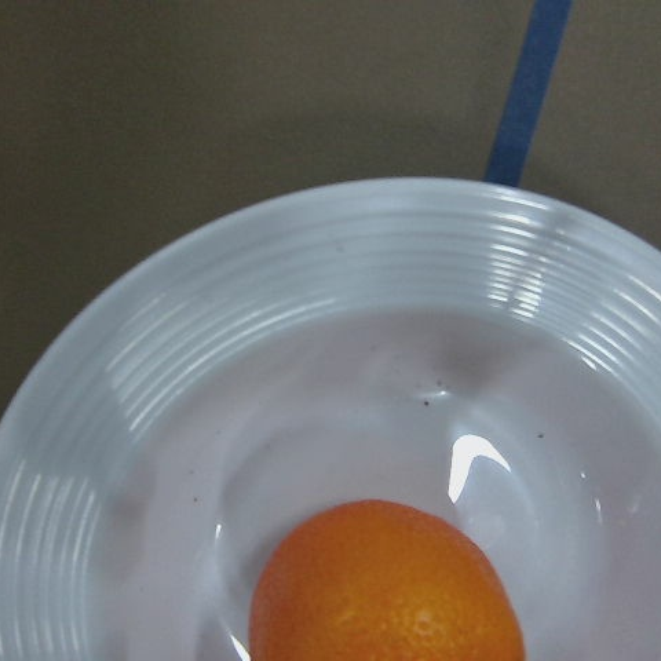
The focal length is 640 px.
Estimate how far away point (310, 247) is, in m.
0.142
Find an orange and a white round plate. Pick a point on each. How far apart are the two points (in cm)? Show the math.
Orange: pixel (375, 579), depth ≈ 14.2 cm
White round plate: pixel (467, 351), depth ≈ 16.2 cm
Offset across the image ≈ 5.6 cm
Depth offset = 16.2 - 14.2 = 2.0 cm
Total distance = √(offset across the image² + depth offset²) = √(5.6² + 2.0²) = 5.9 cm
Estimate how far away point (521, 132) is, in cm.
17.5
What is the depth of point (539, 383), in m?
0.164
